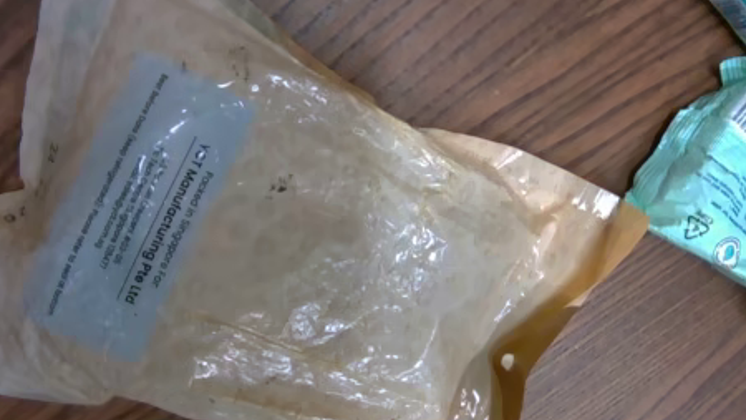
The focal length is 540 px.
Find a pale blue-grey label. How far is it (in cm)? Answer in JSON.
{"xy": [173, 130], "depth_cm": 14.1}
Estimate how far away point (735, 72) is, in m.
0.206
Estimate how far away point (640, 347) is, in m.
0.249
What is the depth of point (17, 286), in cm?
14.3
